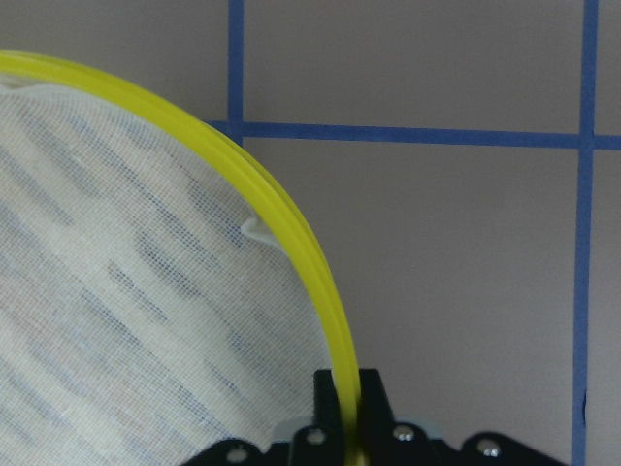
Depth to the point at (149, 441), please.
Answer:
16.5 cm
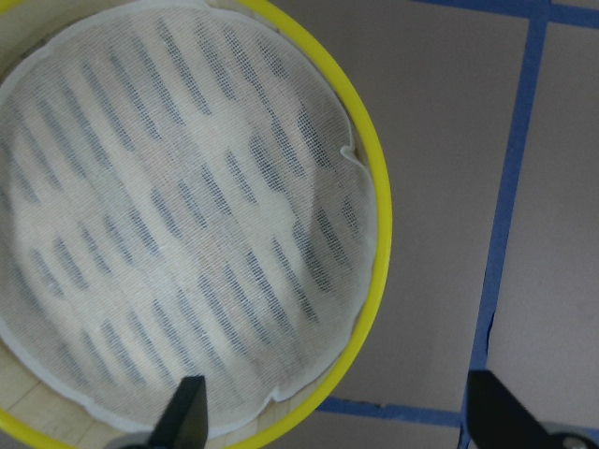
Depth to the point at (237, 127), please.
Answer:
21.9 cm
